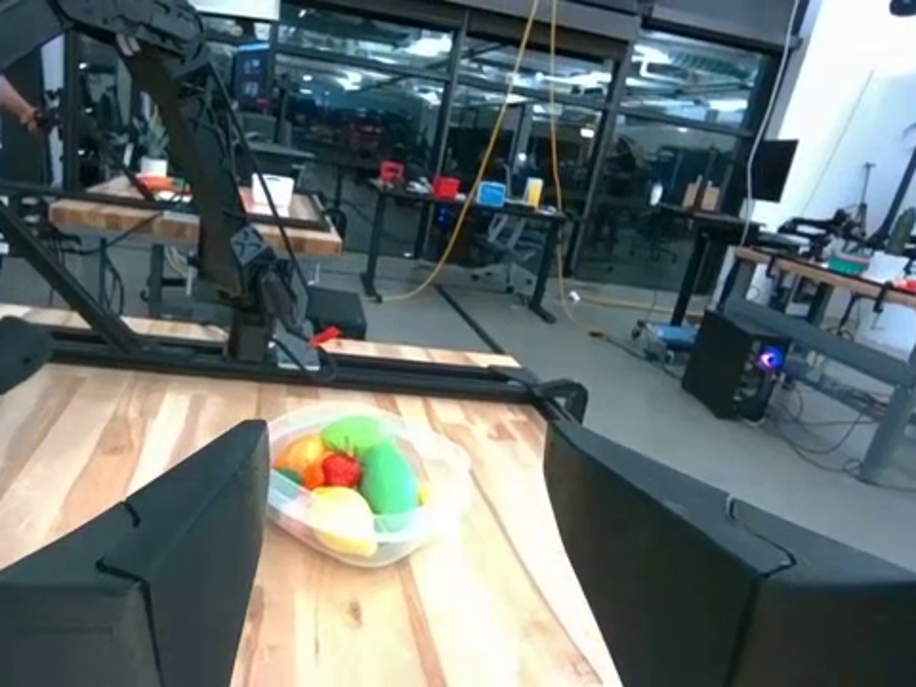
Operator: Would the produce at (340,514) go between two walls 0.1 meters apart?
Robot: Yes
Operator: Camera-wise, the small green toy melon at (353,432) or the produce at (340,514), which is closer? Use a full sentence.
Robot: Between the small green toy melon at (353,432) and the produce at (340,514), the one more in the foreground is the produce.
